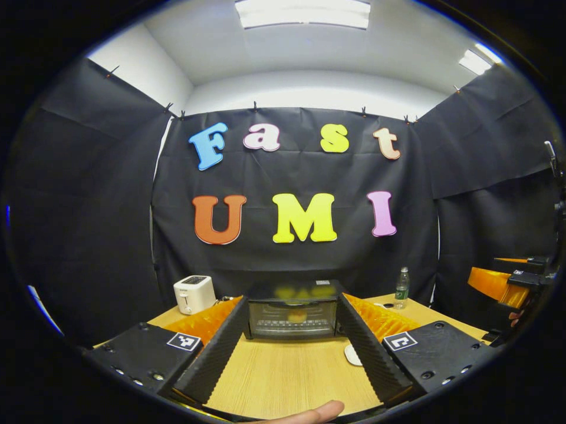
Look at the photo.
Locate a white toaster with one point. (194,294)
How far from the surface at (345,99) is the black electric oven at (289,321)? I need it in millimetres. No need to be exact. 1598
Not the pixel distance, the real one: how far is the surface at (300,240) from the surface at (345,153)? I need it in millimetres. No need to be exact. 630
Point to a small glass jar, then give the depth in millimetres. not in view
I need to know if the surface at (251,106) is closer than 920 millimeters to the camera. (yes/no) no
